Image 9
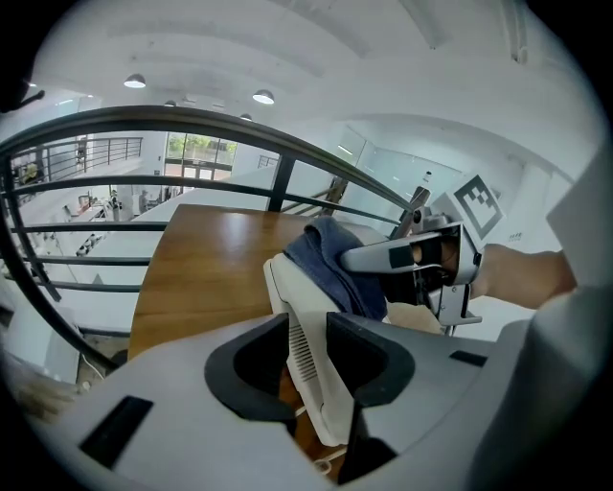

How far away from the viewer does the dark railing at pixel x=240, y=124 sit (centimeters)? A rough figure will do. 37
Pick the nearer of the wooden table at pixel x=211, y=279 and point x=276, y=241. wooden table at pixel x=211, y=279
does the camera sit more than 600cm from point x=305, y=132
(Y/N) N
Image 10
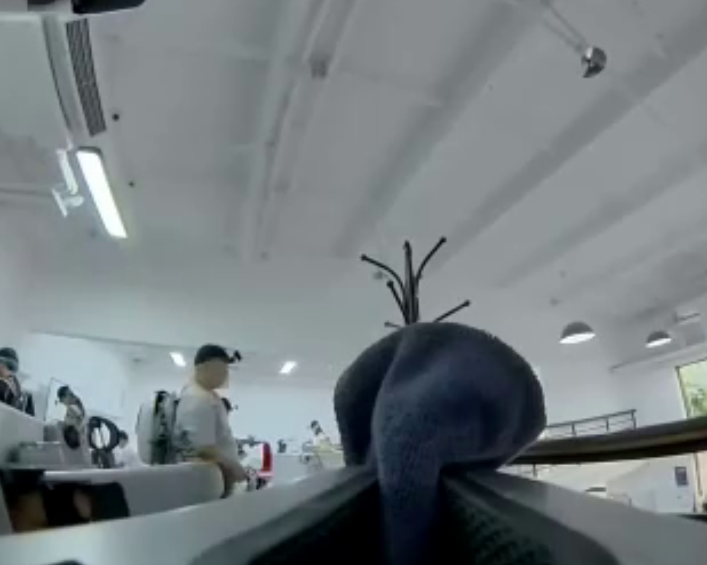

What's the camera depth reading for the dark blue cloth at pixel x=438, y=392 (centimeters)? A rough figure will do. 10
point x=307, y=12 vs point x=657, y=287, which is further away point x=657, y=287
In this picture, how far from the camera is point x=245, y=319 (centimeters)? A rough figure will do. 566
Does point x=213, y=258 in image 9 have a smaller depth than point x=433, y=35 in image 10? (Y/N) Y
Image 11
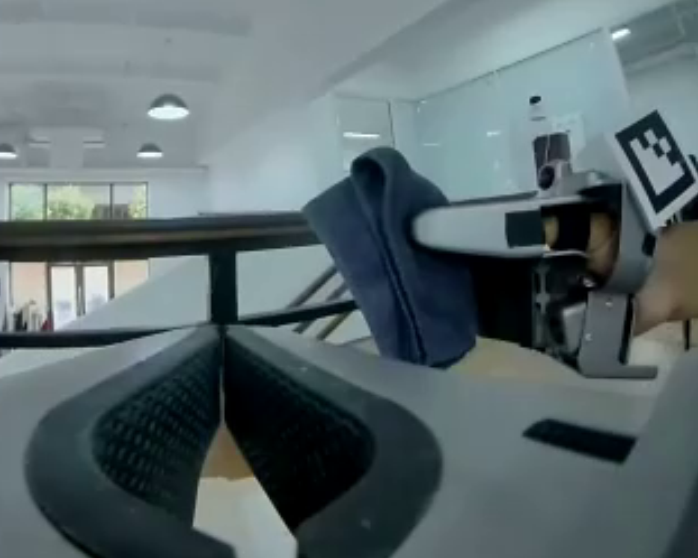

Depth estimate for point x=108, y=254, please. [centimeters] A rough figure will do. 54
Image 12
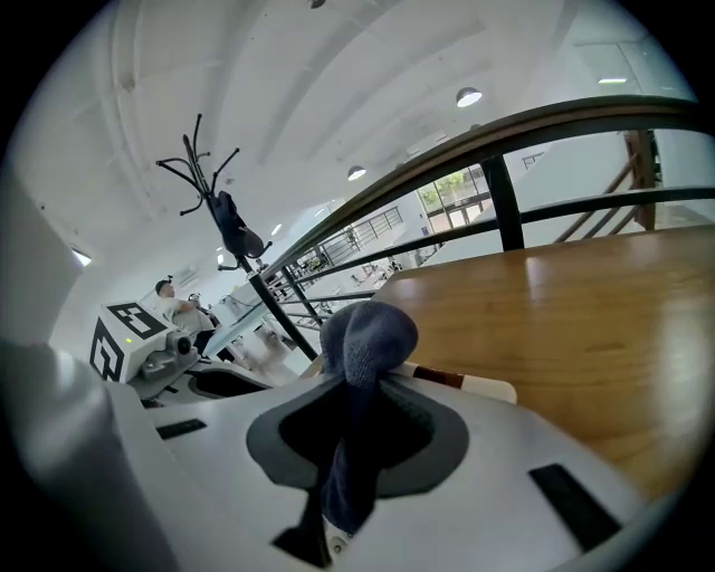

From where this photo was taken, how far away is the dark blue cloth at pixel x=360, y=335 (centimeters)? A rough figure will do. 10
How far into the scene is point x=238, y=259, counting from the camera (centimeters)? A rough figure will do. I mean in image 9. 27
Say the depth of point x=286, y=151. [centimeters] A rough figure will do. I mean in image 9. 50
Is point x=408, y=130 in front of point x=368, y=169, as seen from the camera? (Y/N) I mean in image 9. Y
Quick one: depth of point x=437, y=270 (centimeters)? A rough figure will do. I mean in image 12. 44
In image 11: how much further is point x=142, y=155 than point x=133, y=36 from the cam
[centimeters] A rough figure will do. 217
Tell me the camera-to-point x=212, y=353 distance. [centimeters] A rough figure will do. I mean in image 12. 145
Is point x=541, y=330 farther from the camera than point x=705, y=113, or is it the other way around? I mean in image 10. point x=541, y=330
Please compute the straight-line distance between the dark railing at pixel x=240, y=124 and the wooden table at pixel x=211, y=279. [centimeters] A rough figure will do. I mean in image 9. 48
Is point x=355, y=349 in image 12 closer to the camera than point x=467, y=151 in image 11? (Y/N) Y
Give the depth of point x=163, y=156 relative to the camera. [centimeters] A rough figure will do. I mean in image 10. 377
